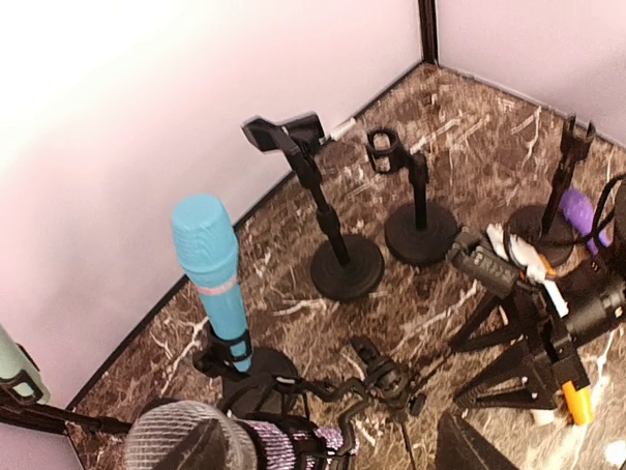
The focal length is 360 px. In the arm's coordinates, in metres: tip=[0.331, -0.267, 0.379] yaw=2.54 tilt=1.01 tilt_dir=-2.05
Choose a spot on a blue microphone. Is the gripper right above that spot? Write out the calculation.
Blue microphone: pixel (203, 233)
Where the gripper would land: (390, 449)
Gap right in the image ≈ -0.089 m
Gap up in the image ≈ 0.122 m
Image right, in the arm's axes = (cos(yaw), sin(yaw)) = (cos(2.54), sin(2.54)) = (-0.824, 0.566)
Image up, in the arm's axes = (-sin(yaw), cos(yaw)) = (-0.566, -0.824)
Move = gap right · image right + gap up · image up = -0.089 · (-0.824, 0.566) + 0.122 · (-0.566, -0.824) = (0.004, -0.151) m
Goal = tip + move = (0.331, -0.267) + (0.004, -0.151) = (0.335, -0.418) m
Length of the move = √(0.004² + (-0.151)²) = 0.151 m
Lined up (within 0.02 m)? 0.151 ≥ 0.02, so no
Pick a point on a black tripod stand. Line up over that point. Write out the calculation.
Black tripod stand: pixel (348, 263)
Where the gripper would land: (390, 449)
Gap right in the image ≈ -0.036 m
Gap up in the image ≈ 0.256 m
Image right, in the arm's axes = (cos(yaw), sin(yaw)) = (cos(2.54), sin(2.54)) = (-0.824, 0.566)
Image up, in the arm's axes = (-sin(yaw), cos(yaw)) = (-0.566, -0.824)
Move = gap right · image right + gap up · image up = -0.036 · (-0.824, 0.566) + 0.256 · (-0.566, -0.824) = (-0.115, -0.231) m
Goal = tip + move = (0.331, -0.267) + (-0.115, -0.231) = (0.216, -0.498) m
Length of the move = √((-0.115)² + (-0.231)²) = 0.258 m
Lined up before moving (within 0.02 m)? 0.258 ≥ 0.02, so no
